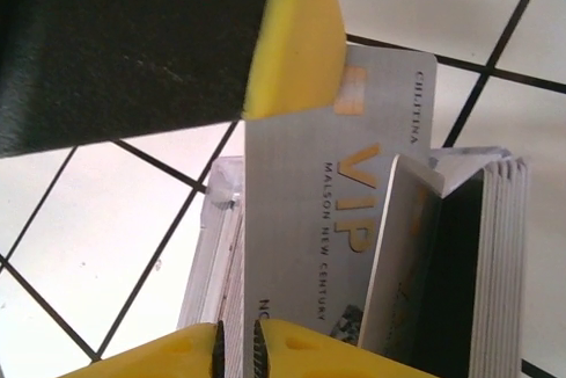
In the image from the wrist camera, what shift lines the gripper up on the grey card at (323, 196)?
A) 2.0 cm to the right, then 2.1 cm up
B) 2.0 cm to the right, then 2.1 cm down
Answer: A
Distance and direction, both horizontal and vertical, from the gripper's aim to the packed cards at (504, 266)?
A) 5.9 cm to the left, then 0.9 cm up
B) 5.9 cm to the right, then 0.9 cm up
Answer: B
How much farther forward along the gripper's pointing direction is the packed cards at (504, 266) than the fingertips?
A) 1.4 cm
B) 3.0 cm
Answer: A
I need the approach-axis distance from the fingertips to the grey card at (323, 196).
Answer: 2.5 cm
